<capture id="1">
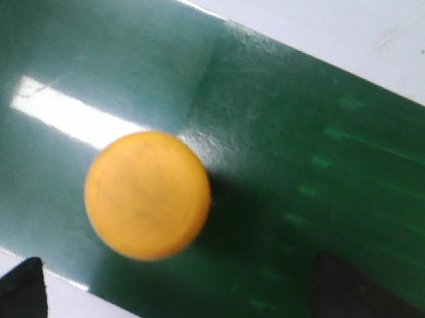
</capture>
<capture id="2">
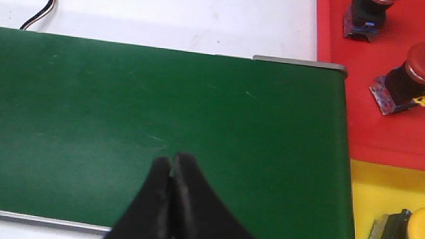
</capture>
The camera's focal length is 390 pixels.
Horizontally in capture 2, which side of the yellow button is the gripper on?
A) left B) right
A)
